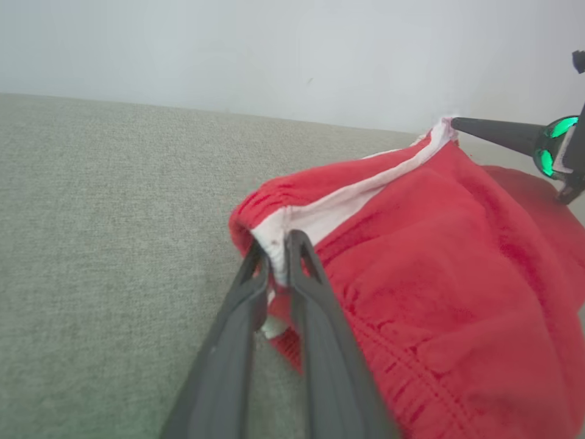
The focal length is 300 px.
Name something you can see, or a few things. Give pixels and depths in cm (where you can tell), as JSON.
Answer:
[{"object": "pale wall", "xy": [251, 49], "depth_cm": 39.2}, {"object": "shorts", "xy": [434, 274]}]

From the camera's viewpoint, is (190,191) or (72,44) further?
(72,44)

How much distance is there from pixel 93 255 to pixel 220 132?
0.498 ft

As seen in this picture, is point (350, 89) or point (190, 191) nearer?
point (190, 191)

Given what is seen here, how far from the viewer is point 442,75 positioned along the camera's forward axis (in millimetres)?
521

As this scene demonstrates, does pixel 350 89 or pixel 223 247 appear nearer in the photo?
pixel 223 247

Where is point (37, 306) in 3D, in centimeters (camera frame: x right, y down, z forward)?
(-9.7, 3.3, 10.2)

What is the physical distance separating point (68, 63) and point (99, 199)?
0.980 feet

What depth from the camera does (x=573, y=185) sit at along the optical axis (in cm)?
21.3

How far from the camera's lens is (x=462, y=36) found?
1.589 feet

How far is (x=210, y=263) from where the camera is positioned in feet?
0.46

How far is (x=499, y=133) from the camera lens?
253mm

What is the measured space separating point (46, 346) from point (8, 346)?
0.039 feet

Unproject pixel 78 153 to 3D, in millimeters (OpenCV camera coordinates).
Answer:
(-129, -40, 170)

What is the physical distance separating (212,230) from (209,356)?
0.10 meters

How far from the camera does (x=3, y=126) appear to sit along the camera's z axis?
16.9 cm

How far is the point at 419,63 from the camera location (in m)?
0.49

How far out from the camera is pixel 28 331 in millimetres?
96
